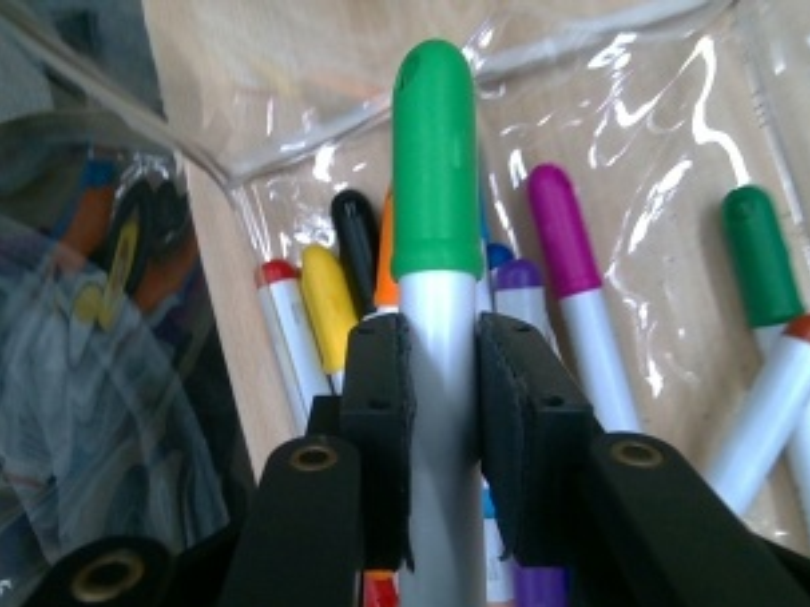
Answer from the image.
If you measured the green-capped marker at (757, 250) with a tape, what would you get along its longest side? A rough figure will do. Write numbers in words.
Two inches.
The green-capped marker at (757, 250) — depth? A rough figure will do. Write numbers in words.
Seven inches.
